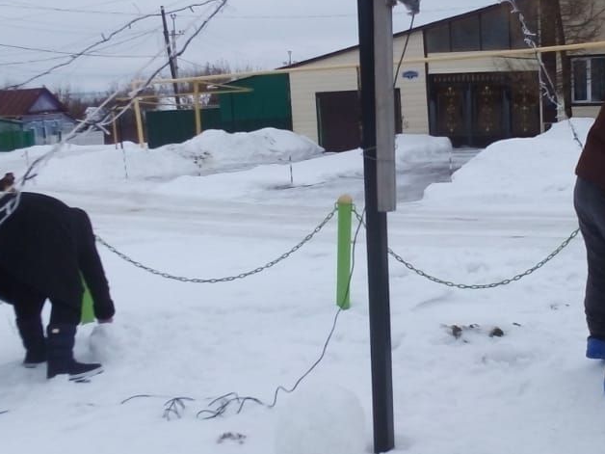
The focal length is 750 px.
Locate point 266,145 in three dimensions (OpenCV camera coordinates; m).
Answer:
(-1.16, -2.71, 25.00)

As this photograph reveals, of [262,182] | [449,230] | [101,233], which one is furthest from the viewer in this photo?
[262,182]

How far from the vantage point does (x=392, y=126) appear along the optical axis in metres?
3.15

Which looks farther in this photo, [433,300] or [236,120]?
[236,120]

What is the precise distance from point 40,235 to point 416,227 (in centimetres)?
631

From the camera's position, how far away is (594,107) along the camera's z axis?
2033 cm

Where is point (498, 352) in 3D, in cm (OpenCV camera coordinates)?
(115, 74, 432)

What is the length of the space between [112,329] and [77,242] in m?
0.63

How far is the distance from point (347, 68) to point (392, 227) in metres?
15.1

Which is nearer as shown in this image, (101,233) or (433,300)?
(433,300)

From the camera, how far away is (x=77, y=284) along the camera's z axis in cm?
502

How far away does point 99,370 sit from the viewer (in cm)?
499

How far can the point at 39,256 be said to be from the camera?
494 cm

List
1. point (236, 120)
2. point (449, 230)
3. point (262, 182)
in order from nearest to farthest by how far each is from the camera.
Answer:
1. point (449, 230)
2. point (262, 182)
3. point (236, 120)

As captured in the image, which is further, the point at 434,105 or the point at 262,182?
the point at 434,105

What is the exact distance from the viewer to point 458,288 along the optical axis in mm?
5948

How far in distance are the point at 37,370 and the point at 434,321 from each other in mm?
2566

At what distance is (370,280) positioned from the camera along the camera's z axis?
10.6 ft

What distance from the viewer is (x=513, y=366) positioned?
4.15 m

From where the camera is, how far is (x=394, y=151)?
3227 millimetres

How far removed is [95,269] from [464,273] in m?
3.14

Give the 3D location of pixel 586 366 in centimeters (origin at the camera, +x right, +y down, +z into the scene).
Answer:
(151, 76, 389)

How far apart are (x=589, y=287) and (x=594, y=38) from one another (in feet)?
59.4
